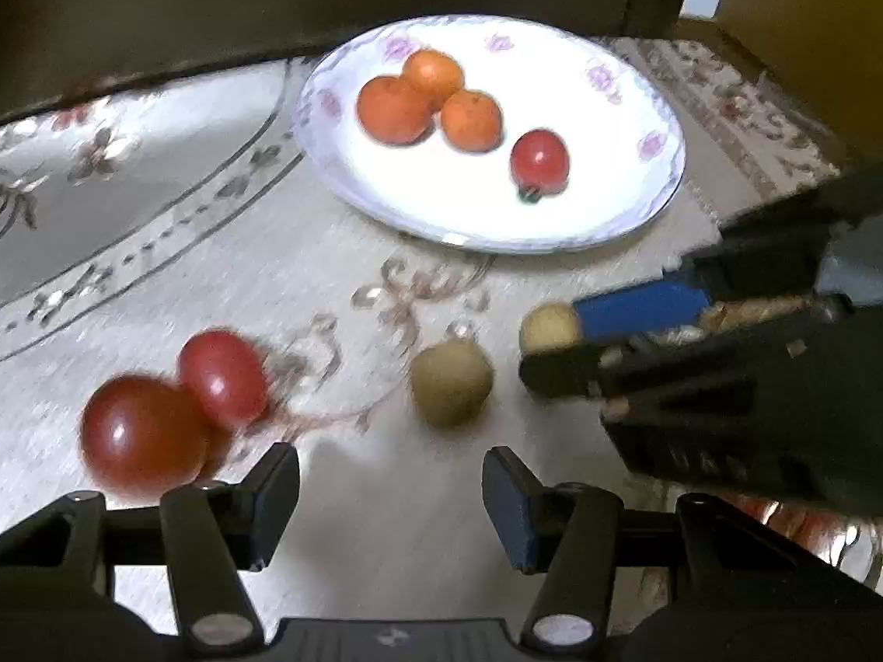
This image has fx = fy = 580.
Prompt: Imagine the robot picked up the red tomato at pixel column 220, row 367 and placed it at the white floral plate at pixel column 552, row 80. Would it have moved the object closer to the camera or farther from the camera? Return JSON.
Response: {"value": "farther"}

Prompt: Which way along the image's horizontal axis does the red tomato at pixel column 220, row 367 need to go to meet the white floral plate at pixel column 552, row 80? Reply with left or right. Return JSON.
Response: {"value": "right"}

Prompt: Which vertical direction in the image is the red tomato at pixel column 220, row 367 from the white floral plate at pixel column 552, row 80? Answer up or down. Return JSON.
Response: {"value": "down"}

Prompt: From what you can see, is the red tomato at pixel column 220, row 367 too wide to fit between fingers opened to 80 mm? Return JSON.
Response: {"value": false}

